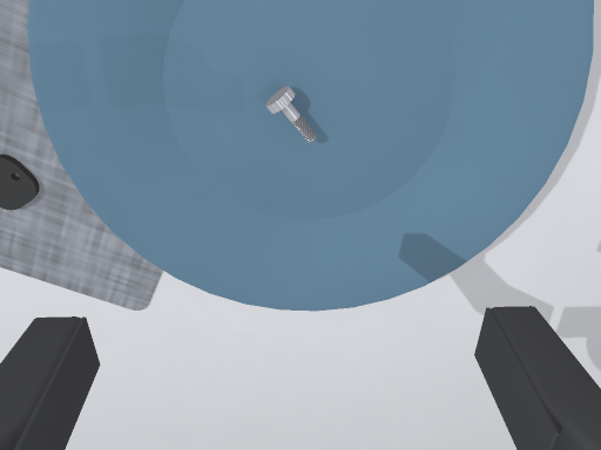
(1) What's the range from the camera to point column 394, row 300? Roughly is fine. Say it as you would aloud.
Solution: Eleven inches
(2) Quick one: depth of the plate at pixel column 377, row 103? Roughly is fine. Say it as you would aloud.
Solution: Eight inches
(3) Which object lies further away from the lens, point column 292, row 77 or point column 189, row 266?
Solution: Point column 189, row 266
